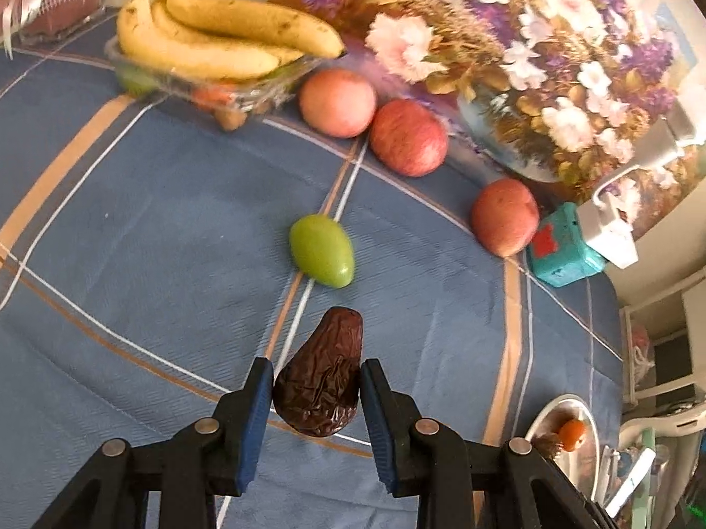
When painting this scene from back to front, would the wrinkled dark red date be painted after the green fruit at column 322, row 250?
Answer: Yes
Which statement about distance from the camera is false: the wrinkled dark red date is nearer or the green fruit at column 322, row 250 is nearer?
Answer: The green fruit is nearer
